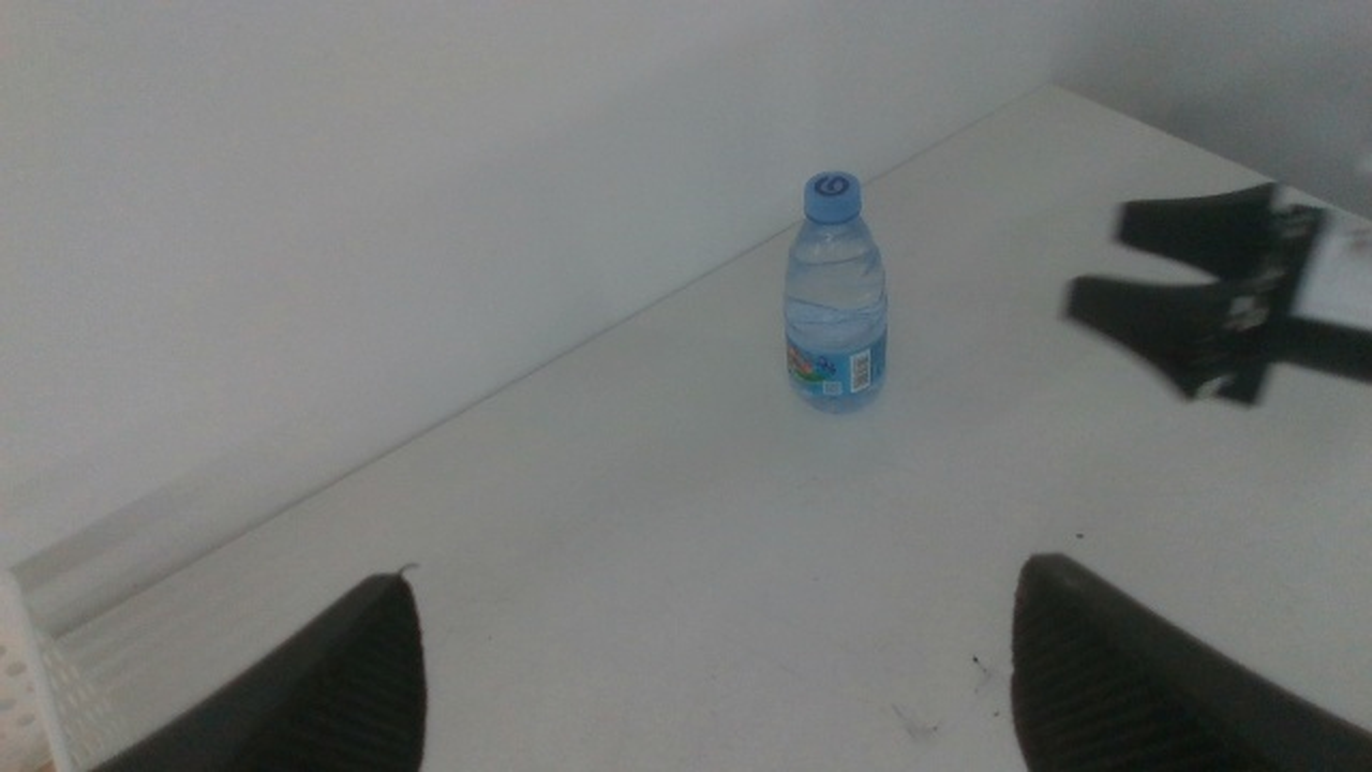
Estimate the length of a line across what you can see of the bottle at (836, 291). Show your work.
Physical size ≈ 5.9 cm
Opposite edges: (785, 291), (884, 291)
Size in pixels = 884 - 785 = 99 px
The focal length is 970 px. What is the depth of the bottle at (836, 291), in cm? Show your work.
Depth = focal length * physical size / size in pixels = 970 * 5.9 / 99 = 57.8 cm
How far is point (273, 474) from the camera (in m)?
0.638
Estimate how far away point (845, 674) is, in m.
0.517
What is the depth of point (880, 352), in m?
0.614
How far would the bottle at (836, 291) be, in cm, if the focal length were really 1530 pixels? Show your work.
Depth = focal length * physical size / size in pixels = 1530 * 5.9 / 99 = 91.2 cm
